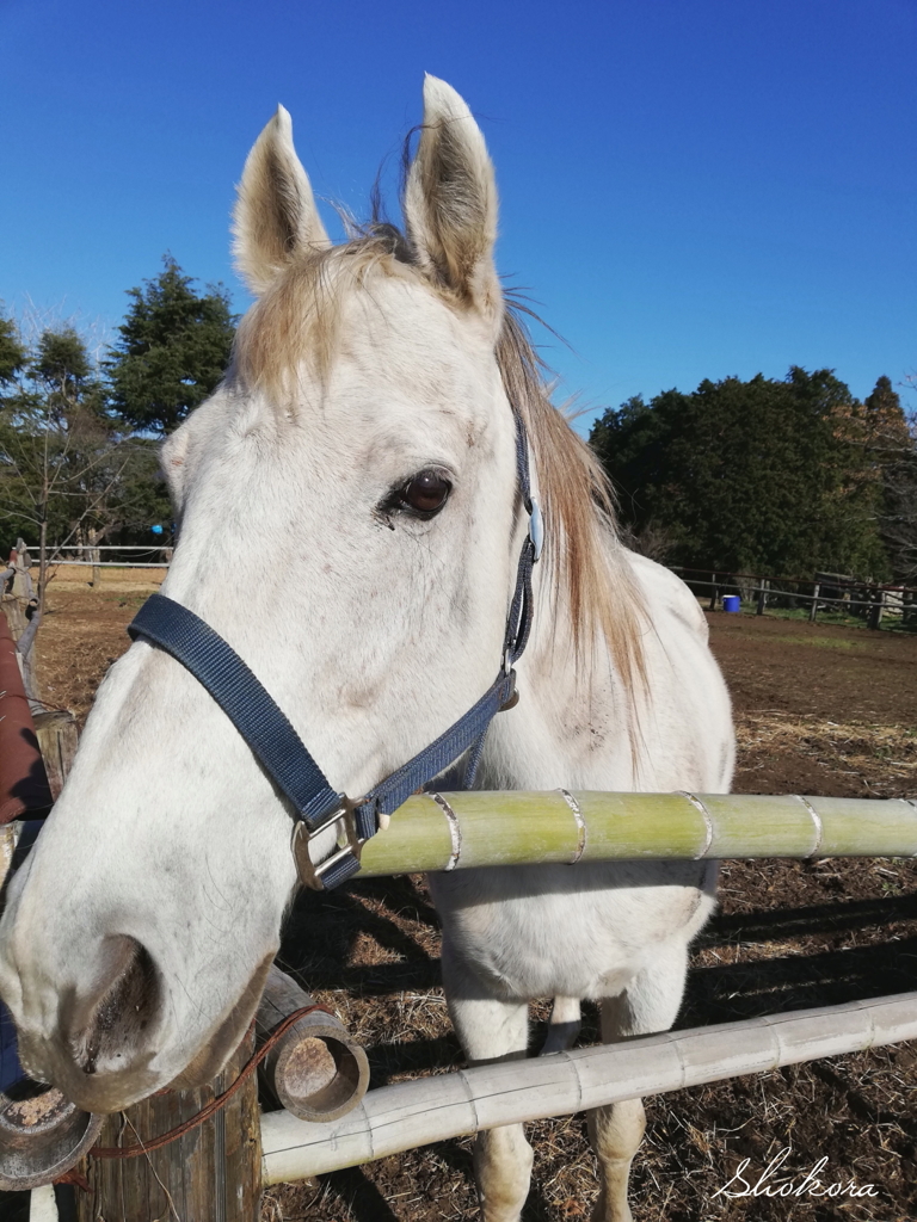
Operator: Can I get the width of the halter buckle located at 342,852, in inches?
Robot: 1.9 in
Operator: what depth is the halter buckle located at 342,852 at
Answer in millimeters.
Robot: 550 mm
